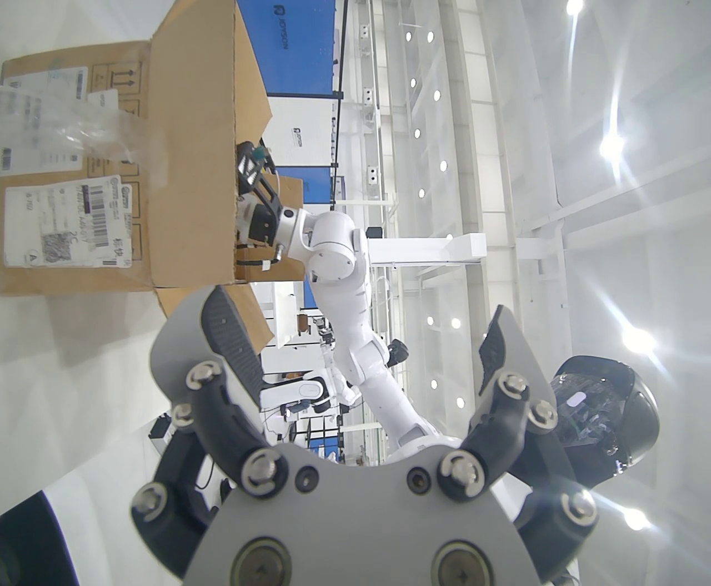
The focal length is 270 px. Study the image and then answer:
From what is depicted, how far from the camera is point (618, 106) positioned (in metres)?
3.227

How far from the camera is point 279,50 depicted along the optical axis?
219.6 centimetres

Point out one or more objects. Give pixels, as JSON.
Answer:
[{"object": "clear plastic bag", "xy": [83, 127]}]

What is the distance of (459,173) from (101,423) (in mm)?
6116

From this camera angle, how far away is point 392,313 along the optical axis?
23.228 feet

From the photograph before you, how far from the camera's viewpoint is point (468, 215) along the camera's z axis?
5.482 meters

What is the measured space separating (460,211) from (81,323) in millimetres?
5929

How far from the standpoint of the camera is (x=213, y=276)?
7.91 inches

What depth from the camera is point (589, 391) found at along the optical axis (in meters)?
0.433

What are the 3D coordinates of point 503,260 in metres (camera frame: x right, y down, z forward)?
(2.801, -0.642, 5.300)

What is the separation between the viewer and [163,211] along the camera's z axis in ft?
0.710

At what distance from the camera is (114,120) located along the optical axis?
0.192 meters

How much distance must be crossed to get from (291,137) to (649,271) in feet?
16.376

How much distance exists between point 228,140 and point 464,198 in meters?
5.963

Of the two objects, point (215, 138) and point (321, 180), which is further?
point (321, 180)

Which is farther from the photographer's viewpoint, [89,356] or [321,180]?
[321,180]

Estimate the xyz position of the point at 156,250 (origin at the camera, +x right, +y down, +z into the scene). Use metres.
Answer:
(-0.182, -0.037, 0.225)

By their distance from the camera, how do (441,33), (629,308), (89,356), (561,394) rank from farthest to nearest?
(441,33) → (629,308) → (561,394) → (89,356)
